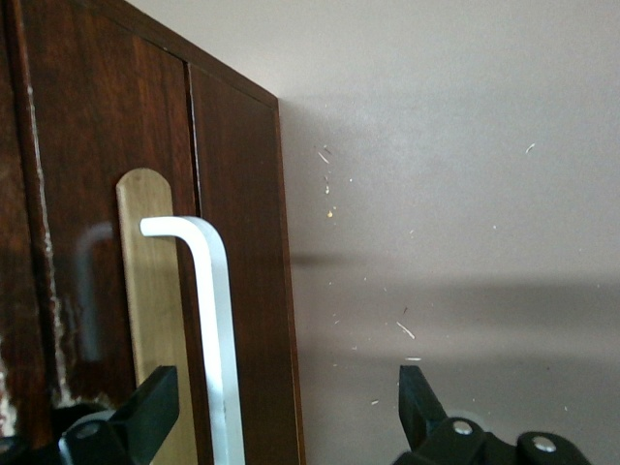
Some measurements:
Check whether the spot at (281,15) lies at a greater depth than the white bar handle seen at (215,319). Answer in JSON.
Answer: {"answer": true}
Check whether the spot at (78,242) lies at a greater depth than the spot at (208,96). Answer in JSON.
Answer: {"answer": false}
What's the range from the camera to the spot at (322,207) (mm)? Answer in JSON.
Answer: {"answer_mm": 289}
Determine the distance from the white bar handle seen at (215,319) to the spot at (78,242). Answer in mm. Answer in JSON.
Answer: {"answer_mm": 54}
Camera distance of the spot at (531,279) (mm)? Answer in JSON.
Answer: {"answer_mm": 247}
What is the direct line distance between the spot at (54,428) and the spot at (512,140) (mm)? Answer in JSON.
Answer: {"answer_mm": 275}
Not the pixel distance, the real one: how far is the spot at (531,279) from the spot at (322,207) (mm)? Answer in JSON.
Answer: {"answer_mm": 153}
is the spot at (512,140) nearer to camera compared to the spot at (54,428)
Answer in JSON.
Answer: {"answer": false}
